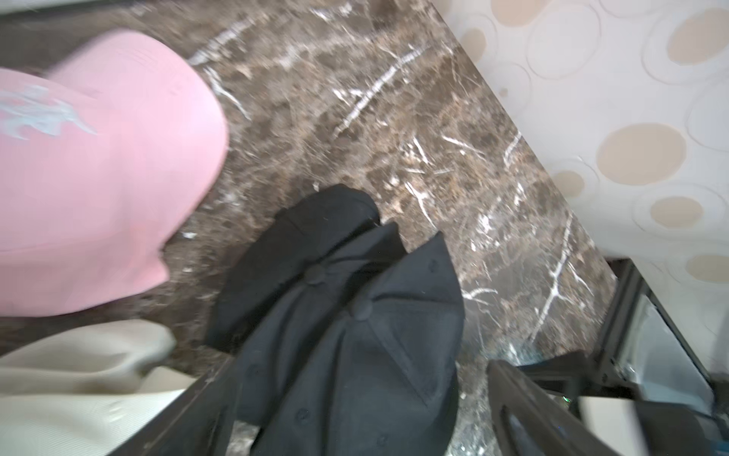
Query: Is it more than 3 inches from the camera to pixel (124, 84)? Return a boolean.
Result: true
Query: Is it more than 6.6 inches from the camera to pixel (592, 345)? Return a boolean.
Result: true
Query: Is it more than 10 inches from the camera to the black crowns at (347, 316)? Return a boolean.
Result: false
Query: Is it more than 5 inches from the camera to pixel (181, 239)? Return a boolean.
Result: true
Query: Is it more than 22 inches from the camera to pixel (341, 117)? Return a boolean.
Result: false
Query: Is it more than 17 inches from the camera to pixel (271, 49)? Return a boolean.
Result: false
